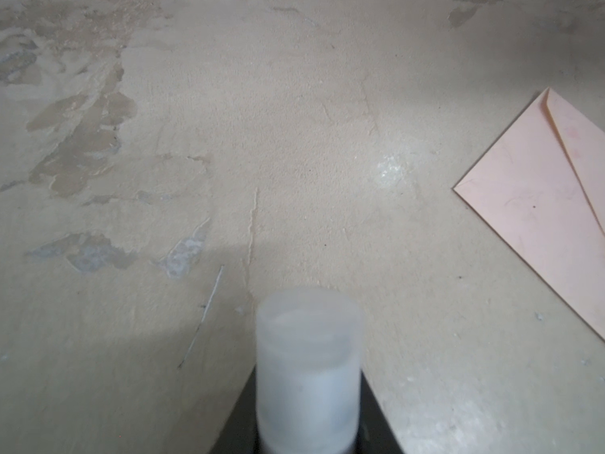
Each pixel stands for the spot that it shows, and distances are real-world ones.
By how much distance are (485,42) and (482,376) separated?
210 mm

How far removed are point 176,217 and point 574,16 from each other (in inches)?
13.37

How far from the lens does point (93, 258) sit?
0.386 feet

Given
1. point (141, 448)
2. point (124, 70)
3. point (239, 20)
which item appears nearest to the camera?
point (141, 448)

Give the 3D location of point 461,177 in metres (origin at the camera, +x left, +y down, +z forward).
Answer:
(-0.092, -0.027, 0.153)

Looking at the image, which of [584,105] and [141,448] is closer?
[141,448]

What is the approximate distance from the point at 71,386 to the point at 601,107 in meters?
0.336

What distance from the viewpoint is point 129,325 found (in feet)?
0.365

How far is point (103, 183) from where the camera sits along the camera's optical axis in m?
0.128

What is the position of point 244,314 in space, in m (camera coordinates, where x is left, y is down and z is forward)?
(0.025, 0.035, 0.117)

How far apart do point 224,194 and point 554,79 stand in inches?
9.55

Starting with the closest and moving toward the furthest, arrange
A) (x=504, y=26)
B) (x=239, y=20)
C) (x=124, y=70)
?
(x=124, y=70)
(x=239, y=20)
(x=504, y=26)

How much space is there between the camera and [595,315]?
5.32 inches

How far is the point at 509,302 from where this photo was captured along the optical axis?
0.435ft

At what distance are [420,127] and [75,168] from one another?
18.4cm

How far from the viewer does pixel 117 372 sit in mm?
106

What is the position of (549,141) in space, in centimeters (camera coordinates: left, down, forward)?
(-15.8, -5.1, 16.8)

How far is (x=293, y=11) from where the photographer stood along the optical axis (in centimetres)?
17.9

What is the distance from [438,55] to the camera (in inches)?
7.17

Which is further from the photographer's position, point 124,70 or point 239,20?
point 239,20

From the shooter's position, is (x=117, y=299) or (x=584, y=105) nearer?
(x=117, y=299)

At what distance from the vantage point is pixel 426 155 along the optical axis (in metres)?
0.155

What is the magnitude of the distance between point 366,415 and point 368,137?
5.08 inches
